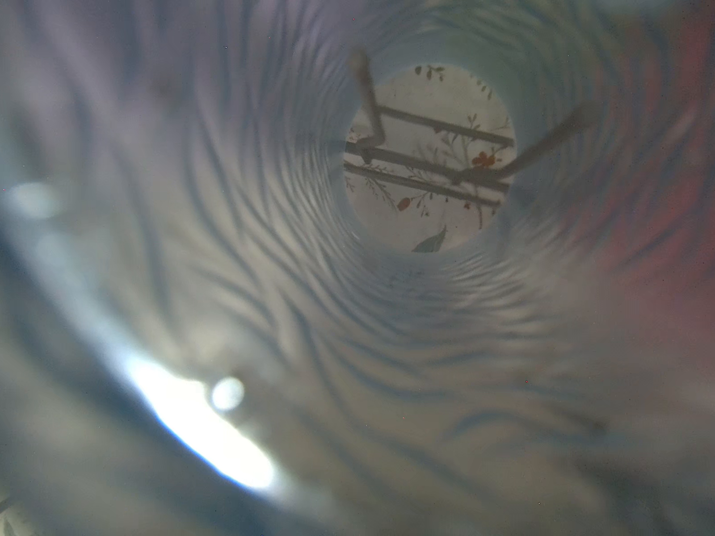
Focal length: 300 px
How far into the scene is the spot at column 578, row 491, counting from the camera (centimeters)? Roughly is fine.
6 cm.
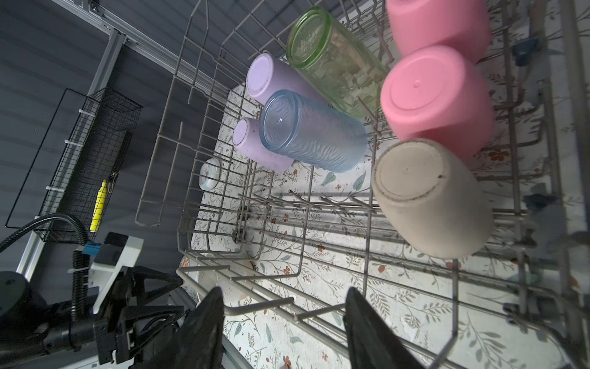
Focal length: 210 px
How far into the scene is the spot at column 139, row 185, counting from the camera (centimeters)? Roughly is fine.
70 cm.
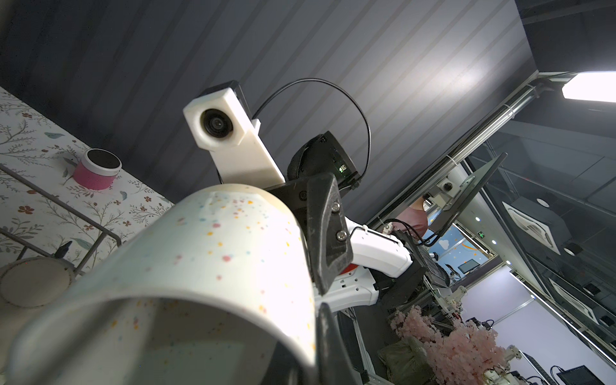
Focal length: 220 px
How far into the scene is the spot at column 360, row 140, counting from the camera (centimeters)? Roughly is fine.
62 cm.
